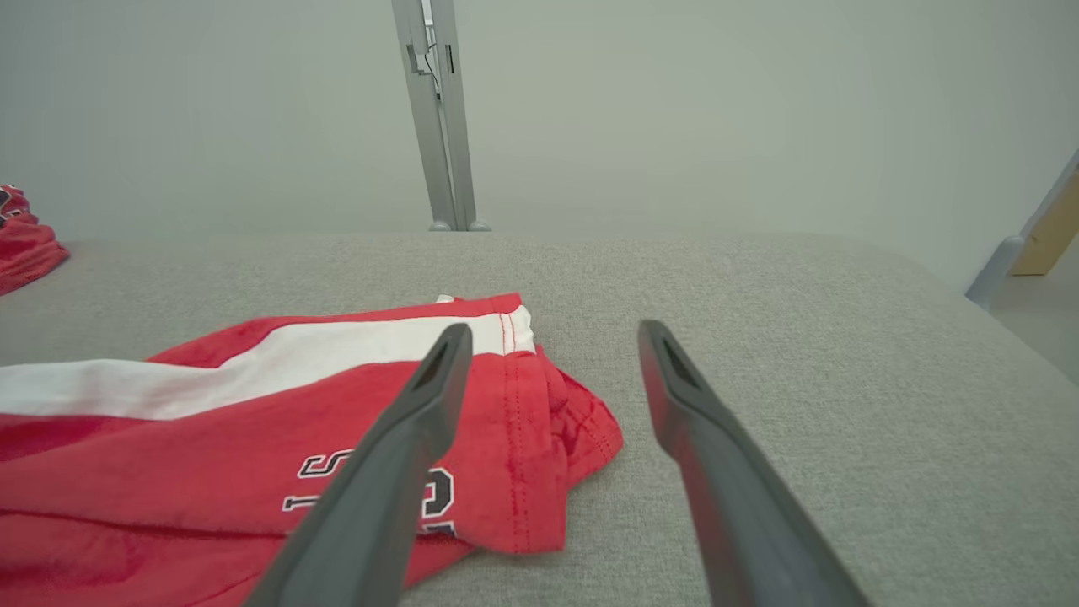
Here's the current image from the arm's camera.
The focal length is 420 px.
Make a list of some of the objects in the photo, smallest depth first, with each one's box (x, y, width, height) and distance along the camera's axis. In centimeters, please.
- red shirt: [0, 294, 622, 313]; 15.6 cm
- gray metal post: [391, 0, 77, 231]; 69.3 cm

